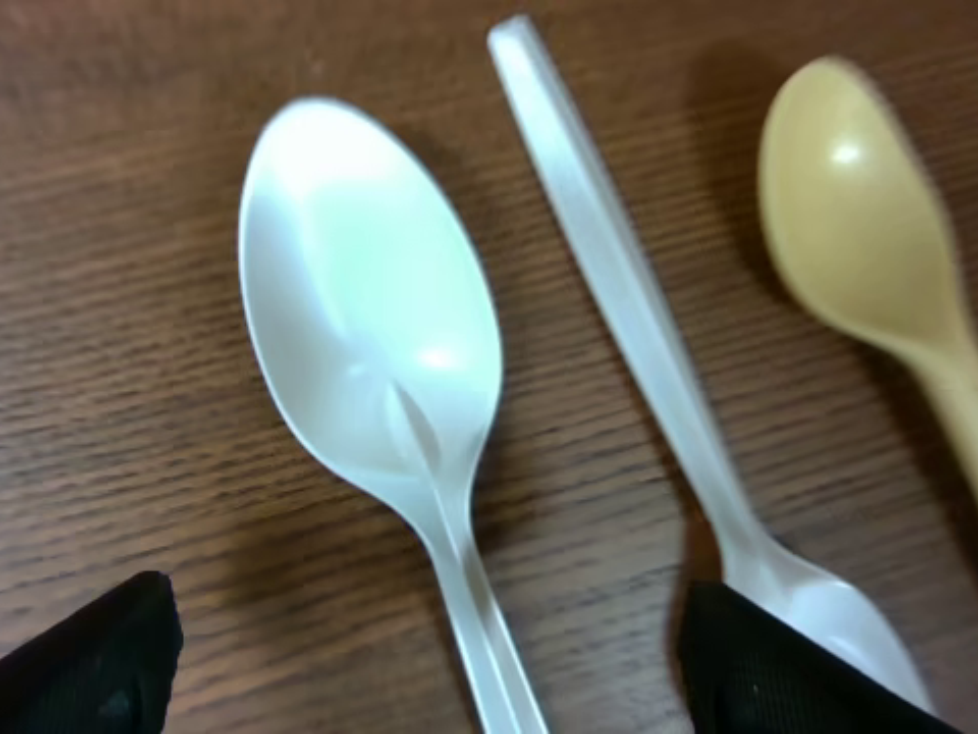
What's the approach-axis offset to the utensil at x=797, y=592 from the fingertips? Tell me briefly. The utensil at x=797, y=592 is 2.0 cm ahead.
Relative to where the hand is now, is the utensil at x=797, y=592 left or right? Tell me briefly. Right, judging by the image.
